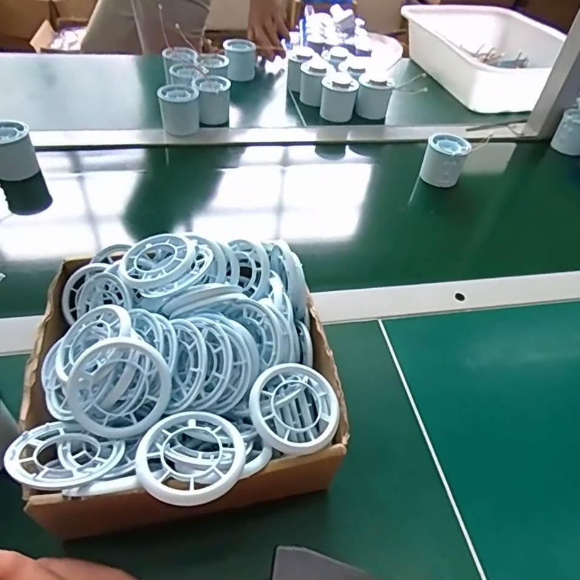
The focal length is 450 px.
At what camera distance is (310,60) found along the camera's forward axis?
739mm

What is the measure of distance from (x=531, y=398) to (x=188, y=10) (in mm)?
1155

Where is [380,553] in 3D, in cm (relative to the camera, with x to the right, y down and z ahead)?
(6.1, 17.7, 30.6)

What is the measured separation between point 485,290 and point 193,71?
0.535 meters

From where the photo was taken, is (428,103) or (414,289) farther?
(428,103)

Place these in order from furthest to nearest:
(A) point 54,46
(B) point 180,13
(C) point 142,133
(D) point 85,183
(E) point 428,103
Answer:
1. (D) point 85,183
2. (A) point 54,46
3. (B) point 180,13
4. (E) point 428,103
5. (C) point 142,133

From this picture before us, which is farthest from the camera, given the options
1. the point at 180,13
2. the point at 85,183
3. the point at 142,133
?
the point at 85,183

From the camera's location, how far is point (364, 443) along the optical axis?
0.356 meters

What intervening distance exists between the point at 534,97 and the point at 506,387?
0.570m

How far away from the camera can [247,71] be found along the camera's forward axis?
2.636 feet

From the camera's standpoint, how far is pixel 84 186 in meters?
2.643

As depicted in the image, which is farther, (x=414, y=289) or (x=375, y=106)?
(x=375, y=106)

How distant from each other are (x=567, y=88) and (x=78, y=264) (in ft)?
2.371

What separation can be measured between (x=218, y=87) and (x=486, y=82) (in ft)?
1.414

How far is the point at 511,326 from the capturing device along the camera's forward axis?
0.458 m

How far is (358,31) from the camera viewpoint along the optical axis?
1530 millimetres

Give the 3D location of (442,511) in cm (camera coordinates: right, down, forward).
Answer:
(10.9, 15.8, 32.5)

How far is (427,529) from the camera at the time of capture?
317mm

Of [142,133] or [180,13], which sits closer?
[142,133]

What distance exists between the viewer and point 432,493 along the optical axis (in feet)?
1.093

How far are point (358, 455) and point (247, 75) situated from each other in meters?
0.695

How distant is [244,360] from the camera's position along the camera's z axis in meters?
0.290

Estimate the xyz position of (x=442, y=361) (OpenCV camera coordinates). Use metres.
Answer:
(0.144, 0.067, 0.429)
